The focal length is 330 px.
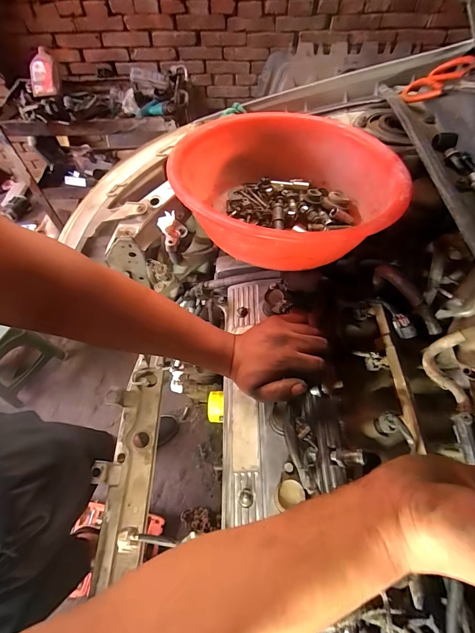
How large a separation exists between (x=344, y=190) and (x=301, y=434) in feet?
1.476

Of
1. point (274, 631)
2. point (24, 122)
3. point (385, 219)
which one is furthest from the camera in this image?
point (24, 122)

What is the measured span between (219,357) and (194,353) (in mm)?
37

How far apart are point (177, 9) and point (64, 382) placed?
1.793 m

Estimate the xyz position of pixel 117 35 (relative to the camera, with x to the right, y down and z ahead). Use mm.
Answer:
(-580, -1362, 1487)

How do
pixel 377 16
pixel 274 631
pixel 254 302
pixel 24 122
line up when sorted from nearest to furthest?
pixel 274 631 < pixel 254 302 < pixel 24 122 < pixel 377 16

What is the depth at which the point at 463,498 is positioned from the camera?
0.759 feet

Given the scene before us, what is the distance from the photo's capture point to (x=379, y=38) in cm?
152.4

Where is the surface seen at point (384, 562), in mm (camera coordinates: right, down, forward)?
(102, 170, 242)

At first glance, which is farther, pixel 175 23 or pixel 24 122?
pixel 175 23

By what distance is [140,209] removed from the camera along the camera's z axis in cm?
59.5

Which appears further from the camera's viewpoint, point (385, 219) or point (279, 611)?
point (385, 219)

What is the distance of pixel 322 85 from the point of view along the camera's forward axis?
60.6cm

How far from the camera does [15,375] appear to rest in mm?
1509

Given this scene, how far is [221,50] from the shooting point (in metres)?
1.559

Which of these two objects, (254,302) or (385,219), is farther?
(254,302)

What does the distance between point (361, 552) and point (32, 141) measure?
6.159 feet

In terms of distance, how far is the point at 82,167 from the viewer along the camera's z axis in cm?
153.3

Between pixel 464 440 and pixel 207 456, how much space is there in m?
1.105

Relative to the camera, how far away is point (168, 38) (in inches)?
59.50

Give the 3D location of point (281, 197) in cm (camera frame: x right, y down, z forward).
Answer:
(8.3, -22.9, 61.1)

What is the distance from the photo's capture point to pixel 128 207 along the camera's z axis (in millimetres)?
602

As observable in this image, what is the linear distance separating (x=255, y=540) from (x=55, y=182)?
5.629ft
